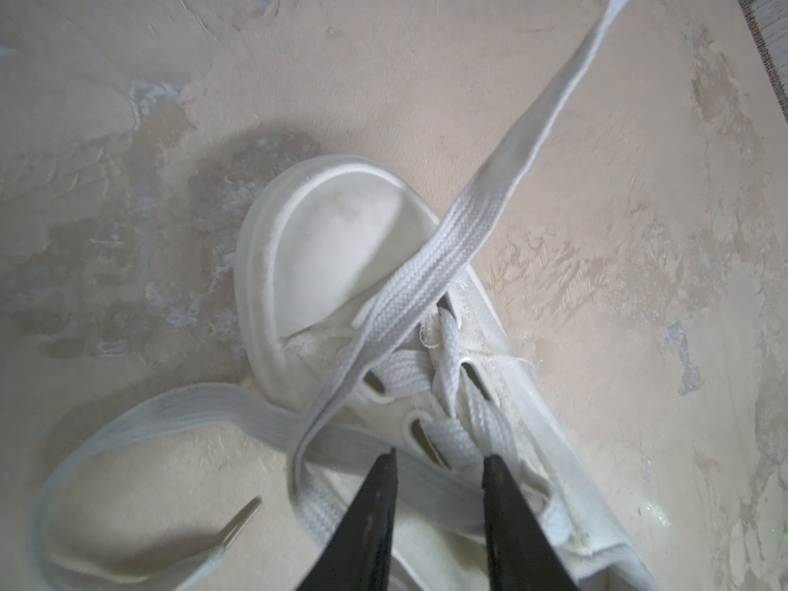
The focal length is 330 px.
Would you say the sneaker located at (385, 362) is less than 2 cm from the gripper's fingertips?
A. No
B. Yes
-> A.
